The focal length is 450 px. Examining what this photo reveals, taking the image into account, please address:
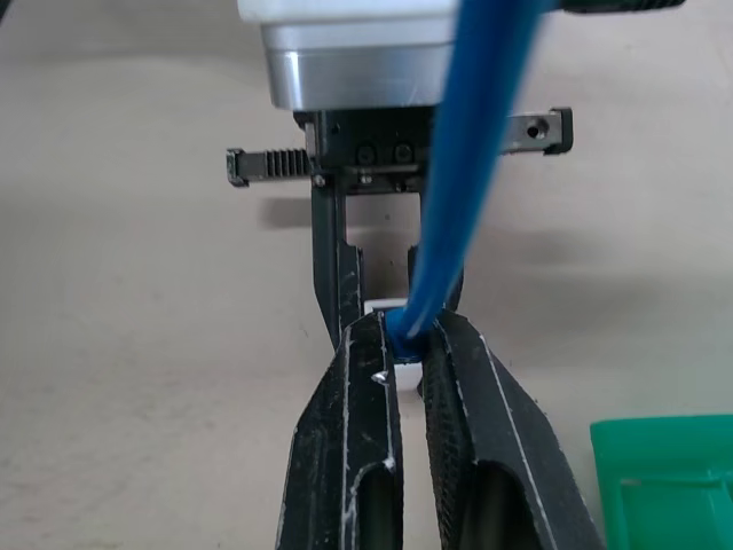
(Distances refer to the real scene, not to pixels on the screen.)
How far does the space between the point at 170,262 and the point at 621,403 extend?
0.531ft

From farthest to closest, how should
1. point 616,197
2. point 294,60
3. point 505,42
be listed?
point 616,197 → point 294,60 → point 505,42

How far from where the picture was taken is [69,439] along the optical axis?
143mm

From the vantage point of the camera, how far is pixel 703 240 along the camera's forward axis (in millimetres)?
165

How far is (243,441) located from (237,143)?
0.373ft

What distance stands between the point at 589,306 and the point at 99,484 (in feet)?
0.559

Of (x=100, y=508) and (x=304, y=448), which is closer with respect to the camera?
(x=304, y=448)

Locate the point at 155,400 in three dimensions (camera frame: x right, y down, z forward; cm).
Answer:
(-6.8, 4.1, 14.7)

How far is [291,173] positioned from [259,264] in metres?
0.037

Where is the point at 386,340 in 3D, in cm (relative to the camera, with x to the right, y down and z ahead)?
(0.4, 1.1, 7.9)

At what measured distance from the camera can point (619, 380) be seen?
0.147m

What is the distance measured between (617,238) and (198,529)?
0.172 meters

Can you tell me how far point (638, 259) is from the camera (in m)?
0.163

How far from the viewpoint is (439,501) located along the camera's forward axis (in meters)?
0.072

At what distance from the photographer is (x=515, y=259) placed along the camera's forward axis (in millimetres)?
163

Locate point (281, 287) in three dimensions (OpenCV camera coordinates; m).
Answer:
(-0.028, 0.004, 0.161)

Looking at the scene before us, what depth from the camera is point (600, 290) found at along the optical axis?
0.159 m

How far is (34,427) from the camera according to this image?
14.4 centimetres

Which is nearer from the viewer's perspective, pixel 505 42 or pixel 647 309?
pixel 505 42

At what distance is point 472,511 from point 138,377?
0.126m

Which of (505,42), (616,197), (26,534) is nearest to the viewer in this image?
(505,42)

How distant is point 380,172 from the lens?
5.36 inches

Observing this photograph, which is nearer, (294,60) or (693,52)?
(294,60)
